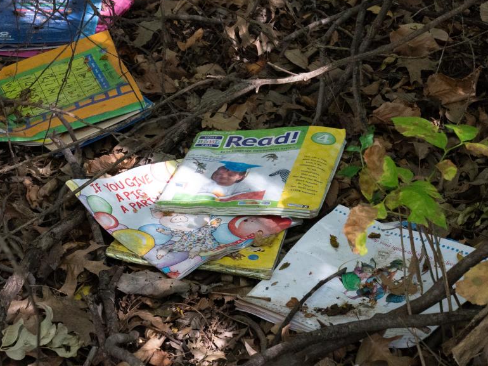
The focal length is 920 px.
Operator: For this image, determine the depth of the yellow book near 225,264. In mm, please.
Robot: Close to 1045 mm.
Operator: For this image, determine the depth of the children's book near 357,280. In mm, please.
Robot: Close to 1006 mm.
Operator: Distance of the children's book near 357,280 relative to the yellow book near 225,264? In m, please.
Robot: Around 0.151 m.
